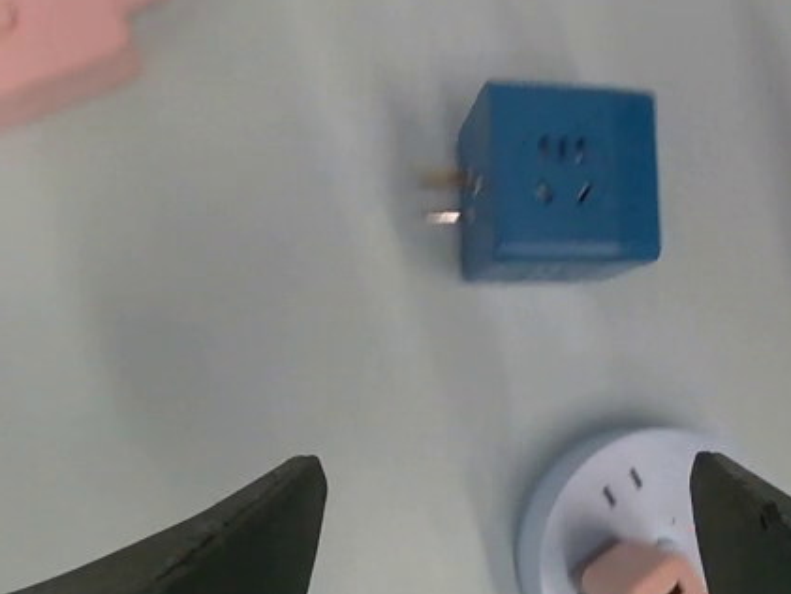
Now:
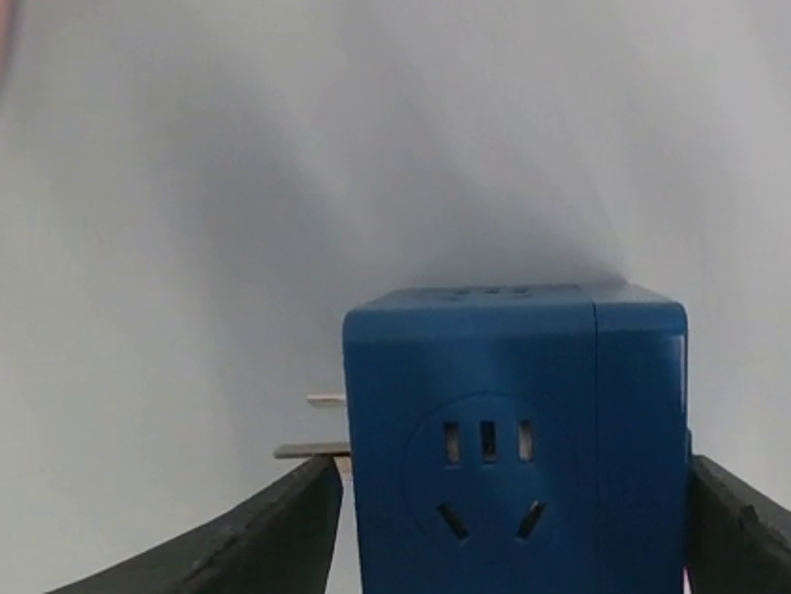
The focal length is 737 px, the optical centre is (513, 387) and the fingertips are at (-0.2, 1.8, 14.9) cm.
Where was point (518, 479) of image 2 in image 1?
[577, 171]
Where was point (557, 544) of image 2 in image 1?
[597, 207]
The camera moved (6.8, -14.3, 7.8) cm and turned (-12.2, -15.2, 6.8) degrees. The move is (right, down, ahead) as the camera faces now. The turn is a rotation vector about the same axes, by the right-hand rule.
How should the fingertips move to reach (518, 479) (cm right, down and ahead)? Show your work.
Same point in image 1: (577, 171)
Lens distortion: small
With the camera's turn undone = (577, 171) rotated by (12.2, 15.2, -6.8) degrees = (759, -54)
Parallax in y = -54 − 479 = -533 px
Pixels from centre = -54 − 387 = -441 px
Depth = (focal length × move down − pixels from centre × move ahead) ÷ parallax = (737 × (-14.3) − (-441) × 7.8) ÷ (-533) = (-10539.1 − (-3439.8)) ÷ (-533) = -7099.3 ÷ (-533) = 13.3 cm
Right of the camera = (x − centre x) × depth ÷ focal length = (518 − 513) × 13.3 ÷ 737 = 0.1 cm
Down from the camera = (y − centre y) × depth ÷ focal length = (479 − 387) × 13.3 ÷ 737 = 1.7 cm
From the fingertips = (right, down, depth) − fingertips = (0.1, 1.7, 13.3) − (-0.2, 1.8, 14.9) = (0.3, -0.1, -1.6) cm
If I closed now, would that point be between the fingertips? maybe
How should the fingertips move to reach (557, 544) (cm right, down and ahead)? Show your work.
Same point in image 1: (597, 207)
Lens distortion: small
With the camera's turn undone = (597, 207) rotated by (12.2, 15.2, -6.8) degrees = (787, -14)
Parallax in y = -14 − 544 = -558 px
Pixels from centre = -14 − 387 = -401 px
Depth = (focal length × move down − pixels from centre × move ahead) ÷ parallax = (737 × (-14.3) − (-401) × 7.8) ÷ (-558) = (-10539.1 − (-3127.8)) ÷ (-558) = -7411.3 ÷ (-558) = 13.3 cm
Right of the camera = (x − centre x) × depth ÷ focal length = (557 − 513) × 13.3 ÷ 737 = 0.8 cm
Down from the camera = (y − centre y) × depth ÷ focal length = (544 − 387) × 13.3 ÷ 737 = 2.8 cm
From the fingertips = (right, down, depth) − fingertips = (0.8, 2.8, 13.3) − (-0.2, 1.8, 14.9) = (1.0, 1.0, -1.6) cm
If I closed now, would that point be between the fingertips? yes
